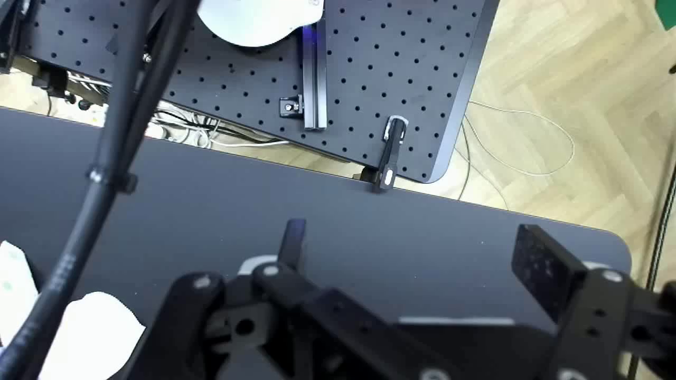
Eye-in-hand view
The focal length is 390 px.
Measured in 3D, the distance from point x=43, y=188 to point x=376, y=243 is 457 millimetres.
The range from the camera to point x=435, y=207 is 576 millimetres.
The z-distance from the camera to point x=97, y=32 is 518 millimetres.
The distance of point x=390, y=212 from point x=512, y=178 is about 1126 millimetres.
